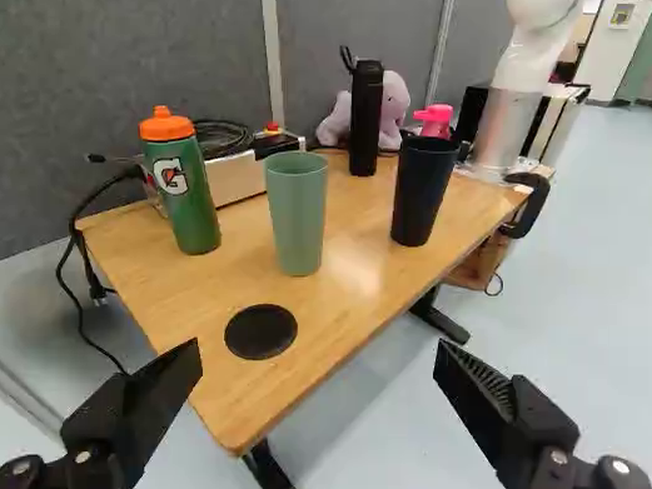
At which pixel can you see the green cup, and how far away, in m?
(299, 211), 0.400 m

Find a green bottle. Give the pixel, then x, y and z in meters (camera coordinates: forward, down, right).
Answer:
(185, 190), at (0.446, -0.077, -0.206)

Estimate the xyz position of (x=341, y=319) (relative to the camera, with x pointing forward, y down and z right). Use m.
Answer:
(0.394, 0.102, 0.020)

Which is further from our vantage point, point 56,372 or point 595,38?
point 595,38

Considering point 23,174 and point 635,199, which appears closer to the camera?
point 23,174

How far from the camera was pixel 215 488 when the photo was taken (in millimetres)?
722

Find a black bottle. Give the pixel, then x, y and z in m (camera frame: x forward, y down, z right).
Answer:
(367, 118), at (0.742, -0.292, 0.096)

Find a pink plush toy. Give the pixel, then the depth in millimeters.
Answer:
(396, 106), 882 millimeters

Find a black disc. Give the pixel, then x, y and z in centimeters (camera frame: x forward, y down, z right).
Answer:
[262,332], at (36.5, 11.1, -8.0)

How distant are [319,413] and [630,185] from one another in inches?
130.95

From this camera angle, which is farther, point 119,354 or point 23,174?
point 119,354

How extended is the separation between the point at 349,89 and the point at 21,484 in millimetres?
1149

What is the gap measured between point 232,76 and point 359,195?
416mm

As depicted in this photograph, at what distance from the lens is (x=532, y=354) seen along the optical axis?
115.2cm

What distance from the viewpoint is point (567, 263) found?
167.1 cm

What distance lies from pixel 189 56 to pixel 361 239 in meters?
0.542

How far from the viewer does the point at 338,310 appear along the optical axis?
407mm

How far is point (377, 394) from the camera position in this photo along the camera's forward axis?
0.977 m

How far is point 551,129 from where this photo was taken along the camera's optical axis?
1267 millimetres

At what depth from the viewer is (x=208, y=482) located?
733 millimetres

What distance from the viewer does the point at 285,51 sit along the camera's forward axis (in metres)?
0.831

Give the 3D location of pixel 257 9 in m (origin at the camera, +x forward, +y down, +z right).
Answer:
(0.738, -0.533, -0.158)

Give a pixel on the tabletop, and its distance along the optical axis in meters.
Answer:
(339, 298), 0.427 meters
